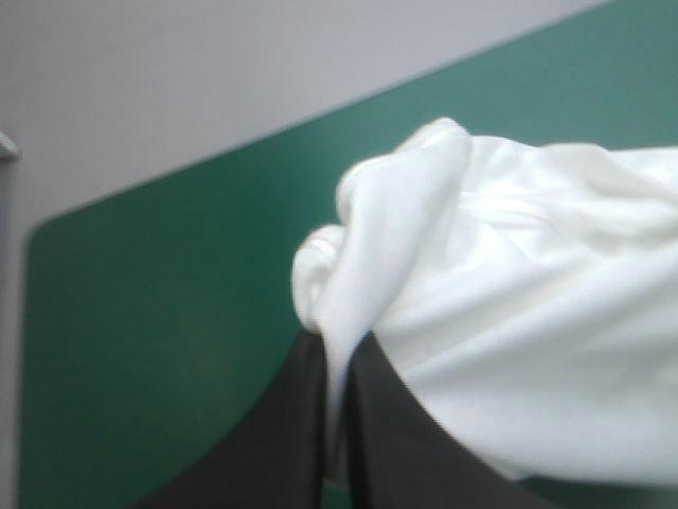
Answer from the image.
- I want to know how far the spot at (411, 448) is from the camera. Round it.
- Around 0.07 meters.
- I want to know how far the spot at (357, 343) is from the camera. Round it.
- Around 0.11 meters.
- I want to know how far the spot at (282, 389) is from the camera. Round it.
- Around 0.09 meters.
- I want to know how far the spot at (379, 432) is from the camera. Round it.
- Around 0.08 meters.
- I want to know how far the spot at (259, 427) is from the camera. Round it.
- Around 0.08 meters.
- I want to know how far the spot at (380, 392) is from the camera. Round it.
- Around 0.09 meters.
